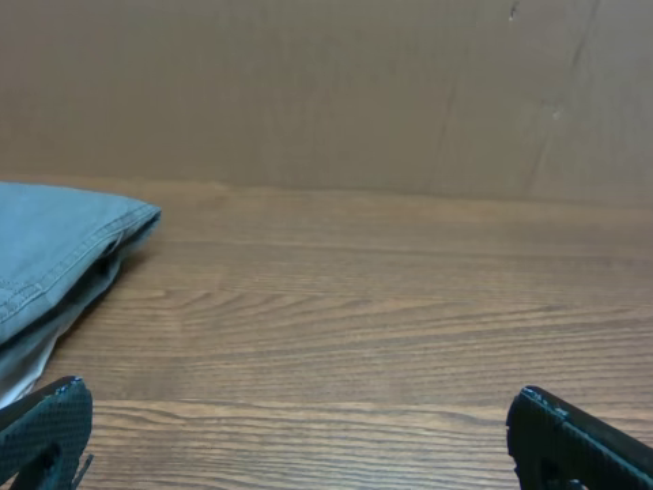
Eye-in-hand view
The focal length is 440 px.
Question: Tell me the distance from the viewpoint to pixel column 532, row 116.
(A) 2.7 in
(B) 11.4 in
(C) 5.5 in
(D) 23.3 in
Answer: (D)

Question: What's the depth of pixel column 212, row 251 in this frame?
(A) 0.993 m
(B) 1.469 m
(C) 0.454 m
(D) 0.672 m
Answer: (C)

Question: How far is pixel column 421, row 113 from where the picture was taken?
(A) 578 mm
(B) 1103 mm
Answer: (A)

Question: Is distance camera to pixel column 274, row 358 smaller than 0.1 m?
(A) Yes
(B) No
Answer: (B)

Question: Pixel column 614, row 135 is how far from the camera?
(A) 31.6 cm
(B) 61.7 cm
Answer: (B)

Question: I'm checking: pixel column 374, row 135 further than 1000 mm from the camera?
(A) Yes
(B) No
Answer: (B)

